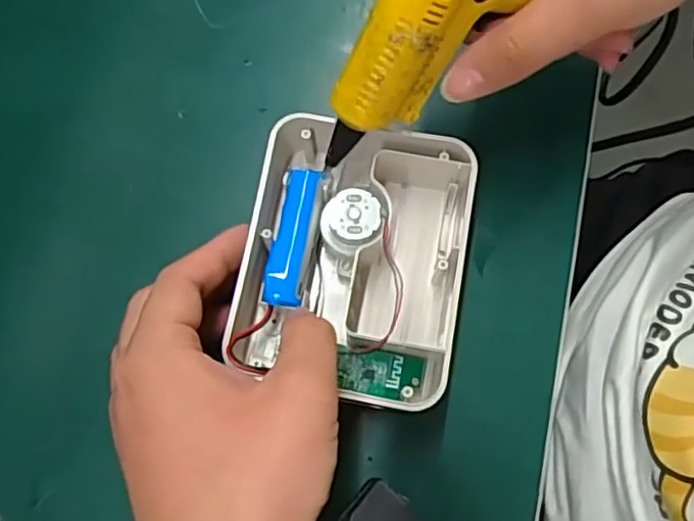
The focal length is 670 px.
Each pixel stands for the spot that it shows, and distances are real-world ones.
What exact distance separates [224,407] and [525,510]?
0.16 m

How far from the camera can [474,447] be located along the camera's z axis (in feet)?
1.05

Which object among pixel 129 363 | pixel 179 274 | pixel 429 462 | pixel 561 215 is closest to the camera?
pixel 129 363

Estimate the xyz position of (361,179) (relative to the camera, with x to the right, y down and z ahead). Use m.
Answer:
(0.008, -0.044, 0.361)

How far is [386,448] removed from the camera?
0.32 meters

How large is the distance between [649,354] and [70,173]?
522mm

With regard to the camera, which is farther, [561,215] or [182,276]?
[561,215]

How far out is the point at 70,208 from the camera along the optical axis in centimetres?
63.7

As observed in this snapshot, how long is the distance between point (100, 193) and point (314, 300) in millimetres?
398

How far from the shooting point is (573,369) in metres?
0.41

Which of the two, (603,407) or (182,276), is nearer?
(182,276)

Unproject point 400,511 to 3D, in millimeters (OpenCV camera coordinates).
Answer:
(19, 90, 241)

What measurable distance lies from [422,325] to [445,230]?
5.0cm

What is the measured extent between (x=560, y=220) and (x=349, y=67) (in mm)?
147

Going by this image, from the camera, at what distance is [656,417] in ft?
1.09

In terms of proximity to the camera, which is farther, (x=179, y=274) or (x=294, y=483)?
(x=179, y=274)

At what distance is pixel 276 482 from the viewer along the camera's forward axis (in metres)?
0.22

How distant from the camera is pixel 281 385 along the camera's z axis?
0.24 metres

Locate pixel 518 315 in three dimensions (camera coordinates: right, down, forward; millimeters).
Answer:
(87, 28, 339)

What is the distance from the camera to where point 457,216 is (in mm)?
334

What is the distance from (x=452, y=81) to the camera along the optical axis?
28.7 cm

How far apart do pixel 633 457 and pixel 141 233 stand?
1.603 feet

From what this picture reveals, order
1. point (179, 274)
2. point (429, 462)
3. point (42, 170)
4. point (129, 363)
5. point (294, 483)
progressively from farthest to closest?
point (42, 170)
point (429, 462)
point (179, 274)
point (129, 363)
point (294, 483)
